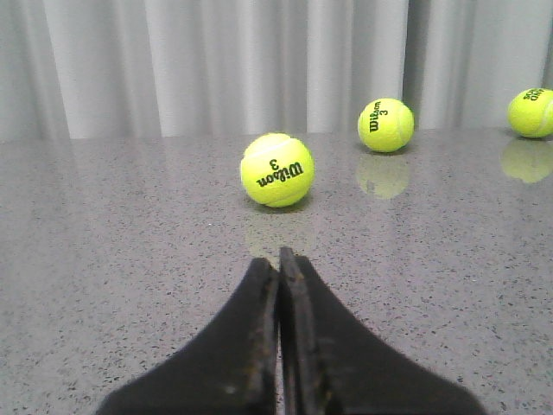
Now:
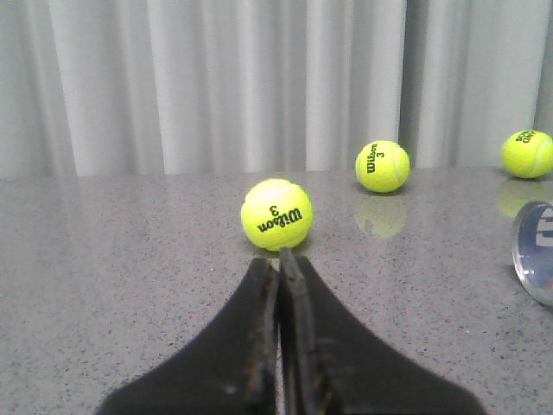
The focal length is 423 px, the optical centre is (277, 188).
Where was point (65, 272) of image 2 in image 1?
[60, 228]
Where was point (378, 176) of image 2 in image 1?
[380, 135]
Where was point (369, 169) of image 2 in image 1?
[372, 128]
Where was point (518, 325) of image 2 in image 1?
[526, 274]
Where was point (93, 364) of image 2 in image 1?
[89, 313]
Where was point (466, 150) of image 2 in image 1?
[471, 111]
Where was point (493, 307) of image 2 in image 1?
[500, 257]
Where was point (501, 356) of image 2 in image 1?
[509, 303]
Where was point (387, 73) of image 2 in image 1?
[391, 29]
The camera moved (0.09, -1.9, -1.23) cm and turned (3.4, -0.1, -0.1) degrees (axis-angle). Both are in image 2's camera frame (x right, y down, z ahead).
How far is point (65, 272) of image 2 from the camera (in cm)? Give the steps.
Match in image 1: (60, 228)
Lens distortion: small
With the camera's turn undone = (60, 228) rotated by (-3.4, 0.1, 0.1) degrees = (59, 253)
Shift in y = 253 - 272 = -19 px
Pixels from centre = 253 - 188 = 65 px
Depth = (focal length · move down - pixels from centre · move ahead) / shift = (423 · (-1.9) - 65 · (-1.23)) / (-19) = (-803.7 - (-79.95)) / (-19) = -723.75 / (-19) = 38.1 cm
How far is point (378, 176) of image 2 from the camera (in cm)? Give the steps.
Match in image 1: (380, 135)
Lens distortion: small
With the camera's turn undone = (380, 135) rotated by (-3.4, 0.1, 0.1) degrees = (380, 160)
Shift in y = 160 - 176 = -16 px
Pixels from centre = 160 - 188 = -28 px
Depth = (focal length · move down - pixels from centre · move ahead) / shift = (423 · (-1.9) - (-28) · (-1.23)) / (-16) = (-803.7 - 34.44) / (-16) = -838.14 / (-16) = 52.4 cm
